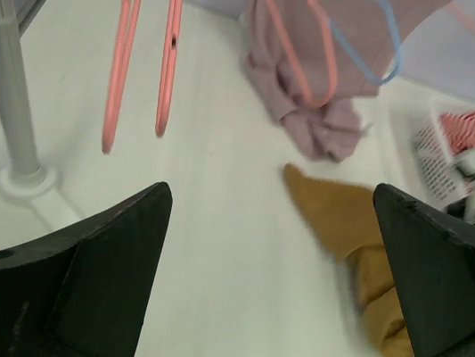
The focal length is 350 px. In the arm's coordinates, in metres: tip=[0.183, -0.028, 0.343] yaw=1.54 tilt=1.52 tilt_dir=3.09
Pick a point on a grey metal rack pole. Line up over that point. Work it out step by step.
Grey metal rack pole: pixel (10, 88)
Spot straight below the gripper: (165, 325)
Offset right in the picture ≈ -0.178 m
Offset up in the picture ≈ 0.133 m
Picture right, in the arm's axes = (cos(yaw), sin(yaw)) = (cos(1.54), sin(1.54)) = (0.031, 1.000)
Picture up, in the arm's axes = (-sin(yaw), cos(yaw)) = (-1.000, 0.031)
Move = offset right × picture right + offset up × picture up = -0.178 × (0.031, 1.000) + 0.133 × (-1.000, 0.031) = (-0.139, -0.174) m
Goal = tip + move = (0.183, -0.028) + (-0.139, -0.174) = (0.044, -0.202) m
Length of the move = √((-0.139)² + (-0.174)²) = 0.223 m
Lined up to begin with (within 0.02 m)? 0.223 ≥ 0.02, so no
